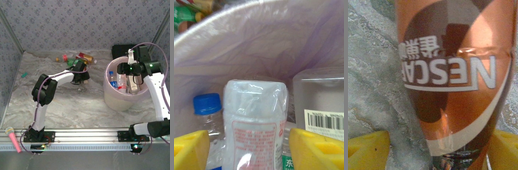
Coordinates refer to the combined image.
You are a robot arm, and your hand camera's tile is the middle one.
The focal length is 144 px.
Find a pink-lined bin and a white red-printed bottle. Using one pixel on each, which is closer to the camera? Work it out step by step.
Pink-lined bin: at (258, 48), depth ~ 14.1 cm
White red-printed bottle: at (255, 115), depth ~ 10.9 cm
Comparison: 10.9 < 14.1
Closer to the camera: white red-printed bottle
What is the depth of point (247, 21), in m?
0.103
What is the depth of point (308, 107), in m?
0.125
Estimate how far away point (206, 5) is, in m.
0.394
